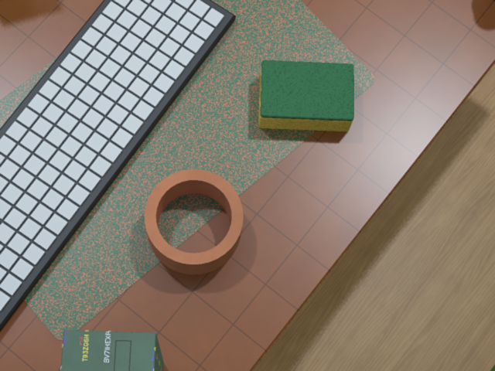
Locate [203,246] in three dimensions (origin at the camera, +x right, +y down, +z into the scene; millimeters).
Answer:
(-45, 64, 1073)

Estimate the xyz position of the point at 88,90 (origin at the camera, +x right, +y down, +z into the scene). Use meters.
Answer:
(-0.170, -0.102, 1.100)

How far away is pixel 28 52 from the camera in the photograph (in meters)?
1.129

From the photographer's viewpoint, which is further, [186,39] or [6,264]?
[186,39]

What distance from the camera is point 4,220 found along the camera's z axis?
1.057m

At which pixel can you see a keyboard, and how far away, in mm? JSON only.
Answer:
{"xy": [91, 124], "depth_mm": 1088}

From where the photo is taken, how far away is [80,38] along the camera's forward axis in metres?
1.120

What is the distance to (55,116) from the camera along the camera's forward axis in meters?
1.089

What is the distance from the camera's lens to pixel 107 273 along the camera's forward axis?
41.73 inches

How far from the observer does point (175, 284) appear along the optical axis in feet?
3.479

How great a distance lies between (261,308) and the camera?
105.7 centimetres

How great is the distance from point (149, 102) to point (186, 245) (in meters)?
0.158

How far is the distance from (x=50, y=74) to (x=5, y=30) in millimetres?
81

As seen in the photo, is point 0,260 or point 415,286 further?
point 415,286

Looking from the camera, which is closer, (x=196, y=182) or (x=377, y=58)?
(x=196, y=182)

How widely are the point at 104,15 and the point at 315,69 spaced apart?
23.9 centimetres

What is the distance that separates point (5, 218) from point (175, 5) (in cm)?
29.7

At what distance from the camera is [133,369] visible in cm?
83.2
